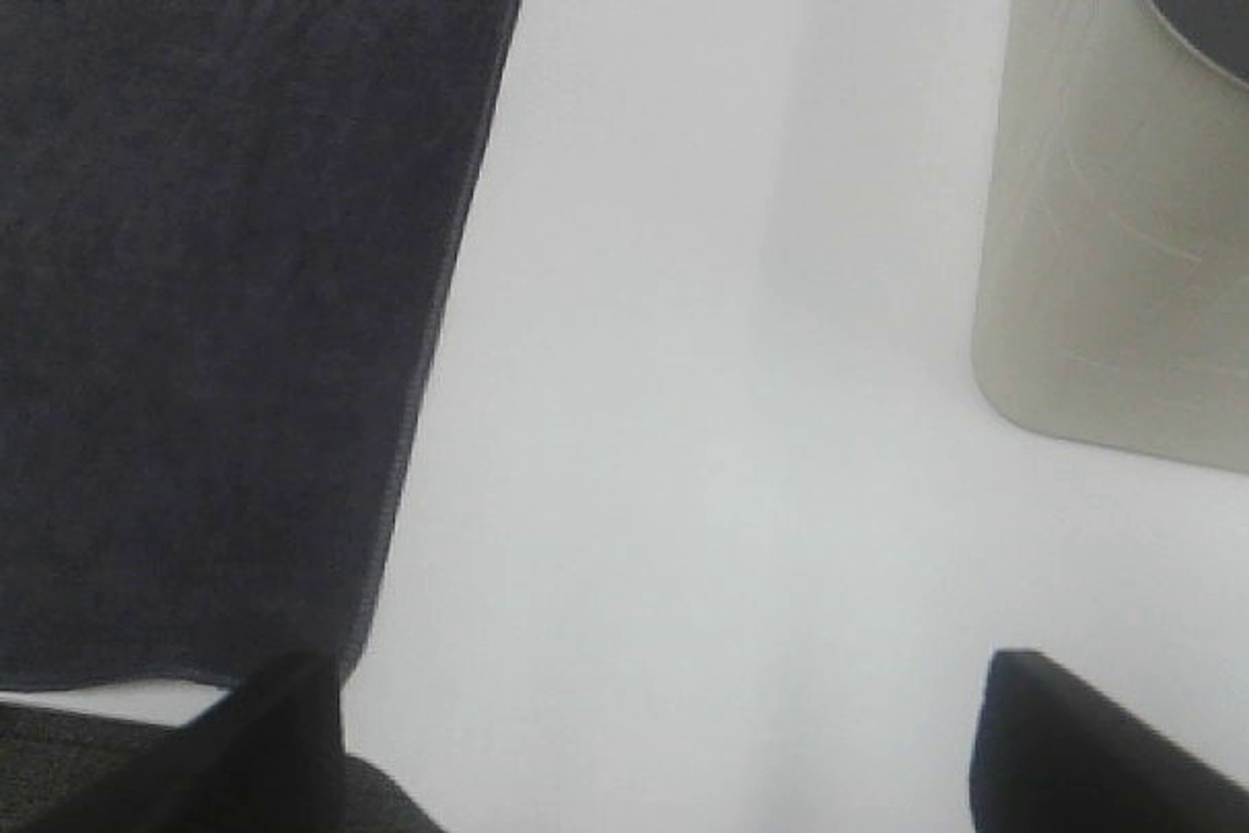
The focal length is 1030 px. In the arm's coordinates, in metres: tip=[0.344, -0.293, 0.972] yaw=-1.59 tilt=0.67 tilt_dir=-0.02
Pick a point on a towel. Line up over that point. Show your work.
Towel: pixel (204, 352)
Spot straight below the gripper: (639, 763)
Error right in the image ≈ -0.169 m
Error up in the image ≈ 0.154 m
Image right, in the arm's axes = (cos(yaw), sin(yaw)) = (cos(-1.59), sin(-1.59)) = (-0.019, -1.000)
Image up, in the arm's axes = (-sin(yaw), cos(yaw)) = (1.000, -0.019)
Move = error right · image right + error up · image up = -0.169 · (-0.019, -1.000) + 0.154 · (1.000, -0.019) = (0.157, 0.166) m
Target = tip + move = (0.344, -0.293) + (0.157, 0.166) = (0.501, -0.127) m
Distance to move = √(0.157² + 0.166²) = 0.228 m
Lined up before moving (within 0.02 m)? 0.228 ≥ 0.02, so no
